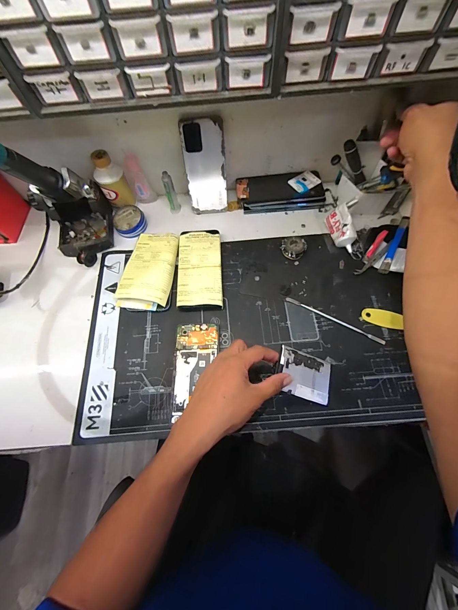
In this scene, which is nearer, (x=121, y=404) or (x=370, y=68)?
(x=370, y=68)

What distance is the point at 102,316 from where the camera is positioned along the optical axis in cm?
45.8

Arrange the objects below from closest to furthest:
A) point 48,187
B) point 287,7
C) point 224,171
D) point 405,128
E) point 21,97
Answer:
point 287,7
point 21,97
point 405,128
point 48,187
point 224,171

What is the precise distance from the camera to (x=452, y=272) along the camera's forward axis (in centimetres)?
25.0

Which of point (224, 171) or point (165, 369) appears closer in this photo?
point (165, 369)

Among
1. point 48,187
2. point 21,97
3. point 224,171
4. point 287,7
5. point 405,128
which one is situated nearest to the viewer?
point 287,7

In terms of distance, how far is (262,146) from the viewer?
1.605 feet

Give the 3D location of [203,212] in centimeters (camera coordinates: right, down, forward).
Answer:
(-5.3, -19.1, 54.4)

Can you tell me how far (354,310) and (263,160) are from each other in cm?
33.4

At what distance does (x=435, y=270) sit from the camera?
0.263 meters

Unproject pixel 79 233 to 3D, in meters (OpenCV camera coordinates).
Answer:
(-0.292, -0.141, 0.515)

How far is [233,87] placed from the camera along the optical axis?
30.6 centimetres

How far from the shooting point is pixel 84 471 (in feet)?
3.348

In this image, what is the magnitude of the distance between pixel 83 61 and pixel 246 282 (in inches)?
13.62

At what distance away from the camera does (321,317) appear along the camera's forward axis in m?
0.444

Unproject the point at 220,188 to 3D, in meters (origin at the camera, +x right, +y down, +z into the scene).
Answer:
(-0.016, -0.226, 0.510)

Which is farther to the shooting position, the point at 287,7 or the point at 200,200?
the point at 200,200

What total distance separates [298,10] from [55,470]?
54.98 inches

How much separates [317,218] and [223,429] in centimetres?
43.4

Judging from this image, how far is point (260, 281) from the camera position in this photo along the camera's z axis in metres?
0.476

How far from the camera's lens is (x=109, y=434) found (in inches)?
14.93

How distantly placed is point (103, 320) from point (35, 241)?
246 mm

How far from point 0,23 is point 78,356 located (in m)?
0.393
